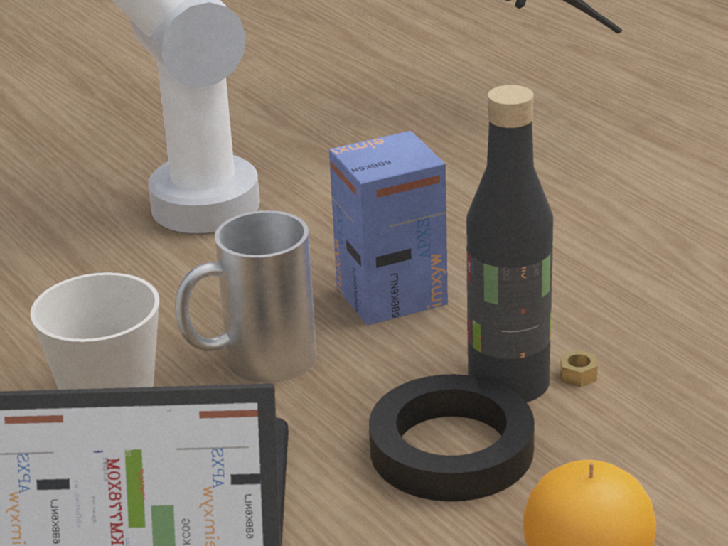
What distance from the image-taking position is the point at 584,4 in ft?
4.95

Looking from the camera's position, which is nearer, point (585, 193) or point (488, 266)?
point (488, 266)

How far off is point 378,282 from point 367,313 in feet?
0.09

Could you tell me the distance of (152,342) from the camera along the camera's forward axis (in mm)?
1152

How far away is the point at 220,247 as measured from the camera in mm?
1163

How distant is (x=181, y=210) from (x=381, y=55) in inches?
16.12

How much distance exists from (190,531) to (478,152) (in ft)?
2.36

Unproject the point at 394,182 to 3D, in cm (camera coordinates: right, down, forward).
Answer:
(2.3, -6.8, 121.1)

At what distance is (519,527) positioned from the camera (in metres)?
1.05

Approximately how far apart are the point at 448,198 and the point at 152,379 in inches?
14.71

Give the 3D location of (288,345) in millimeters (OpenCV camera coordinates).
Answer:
(-56, 53, 1192)

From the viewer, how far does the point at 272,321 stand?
3.862 feet

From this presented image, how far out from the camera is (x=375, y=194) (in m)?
1.21

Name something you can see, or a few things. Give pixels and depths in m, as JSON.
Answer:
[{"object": "bottle", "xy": [510, 254], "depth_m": 1.104}]

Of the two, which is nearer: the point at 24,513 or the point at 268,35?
the point at 24,513

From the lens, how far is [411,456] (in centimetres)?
108.3

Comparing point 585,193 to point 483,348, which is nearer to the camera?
point 483,348

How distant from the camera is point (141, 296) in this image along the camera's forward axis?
1.18 m
